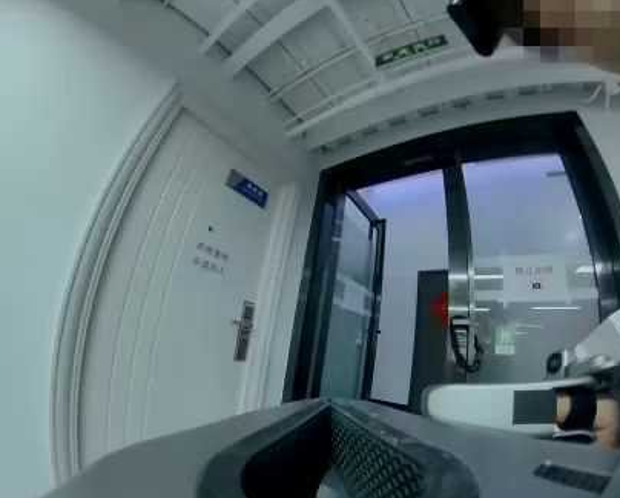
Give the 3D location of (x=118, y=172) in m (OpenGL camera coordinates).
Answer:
(-0.772, 0.336, -0.802)

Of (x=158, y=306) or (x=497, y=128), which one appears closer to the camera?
(x=158, y=306)

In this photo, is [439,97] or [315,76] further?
[315,76]

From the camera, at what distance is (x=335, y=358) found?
1489 mm

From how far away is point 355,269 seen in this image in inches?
72.73

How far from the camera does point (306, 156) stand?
181.8cm

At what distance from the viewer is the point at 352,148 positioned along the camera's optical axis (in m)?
1.845

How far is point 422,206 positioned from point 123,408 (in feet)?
15.192

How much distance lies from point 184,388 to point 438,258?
378.2 centimetres

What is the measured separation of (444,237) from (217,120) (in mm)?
3650

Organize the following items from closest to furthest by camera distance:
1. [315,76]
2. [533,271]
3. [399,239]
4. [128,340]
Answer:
1. [128,340]
2. [533,271]
3. [315,76]
4. [399,239]

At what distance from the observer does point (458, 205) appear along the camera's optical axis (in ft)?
4.010

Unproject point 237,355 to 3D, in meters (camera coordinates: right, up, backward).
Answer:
(-0.408, -0.574, -1.151)

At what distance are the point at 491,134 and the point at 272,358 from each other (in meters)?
1.962

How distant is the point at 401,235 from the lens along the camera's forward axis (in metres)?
4.062

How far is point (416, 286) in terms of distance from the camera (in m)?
3.527

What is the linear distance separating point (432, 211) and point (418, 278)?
128.2cm

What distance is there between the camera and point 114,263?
2.598 ft

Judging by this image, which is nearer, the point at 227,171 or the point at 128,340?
the point at 128,340

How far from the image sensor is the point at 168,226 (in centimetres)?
99.5

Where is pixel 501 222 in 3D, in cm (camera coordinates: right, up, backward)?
(107.0, 19.2, -109.2)

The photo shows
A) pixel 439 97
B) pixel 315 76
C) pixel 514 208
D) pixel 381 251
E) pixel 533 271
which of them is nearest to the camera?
pixel 533 271

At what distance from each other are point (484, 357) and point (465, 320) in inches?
8.56
